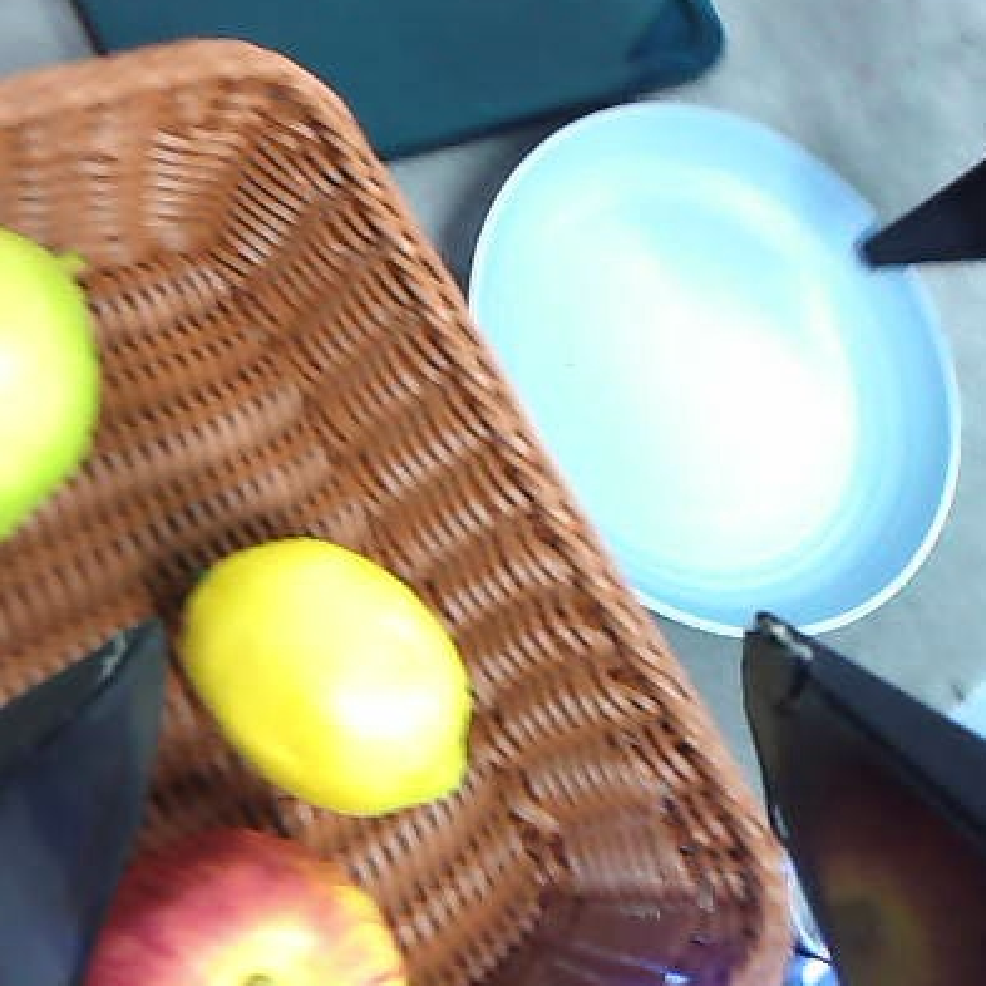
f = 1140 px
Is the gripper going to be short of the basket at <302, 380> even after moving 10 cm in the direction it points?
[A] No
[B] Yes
[B]
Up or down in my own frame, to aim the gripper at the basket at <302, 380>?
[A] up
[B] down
[B]
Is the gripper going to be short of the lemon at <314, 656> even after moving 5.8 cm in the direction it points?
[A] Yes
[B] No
[A]
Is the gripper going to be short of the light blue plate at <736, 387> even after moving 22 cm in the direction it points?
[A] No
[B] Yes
[B]
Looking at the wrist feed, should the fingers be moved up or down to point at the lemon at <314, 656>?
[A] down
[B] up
[A]
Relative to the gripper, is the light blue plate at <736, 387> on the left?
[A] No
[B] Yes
[A]
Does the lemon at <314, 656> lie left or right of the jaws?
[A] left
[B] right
[A]
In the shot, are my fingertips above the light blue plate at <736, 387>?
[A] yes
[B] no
[B]
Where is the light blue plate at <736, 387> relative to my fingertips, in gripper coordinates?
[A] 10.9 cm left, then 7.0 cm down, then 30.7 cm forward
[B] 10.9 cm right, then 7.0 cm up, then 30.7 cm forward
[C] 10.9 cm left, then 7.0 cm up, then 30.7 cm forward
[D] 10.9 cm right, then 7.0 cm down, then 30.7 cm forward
[D]
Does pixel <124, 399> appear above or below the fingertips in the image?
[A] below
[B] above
[B]
